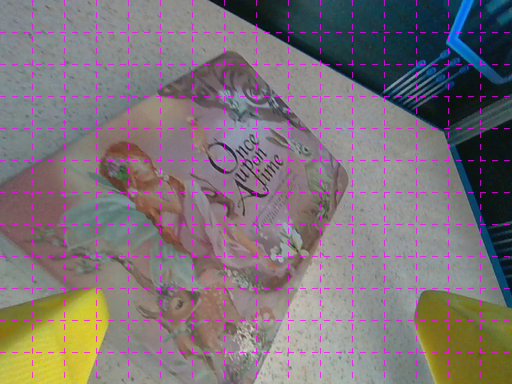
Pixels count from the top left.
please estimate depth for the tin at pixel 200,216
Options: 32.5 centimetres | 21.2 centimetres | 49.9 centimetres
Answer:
21.2 centimetres
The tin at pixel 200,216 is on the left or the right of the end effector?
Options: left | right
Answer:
left
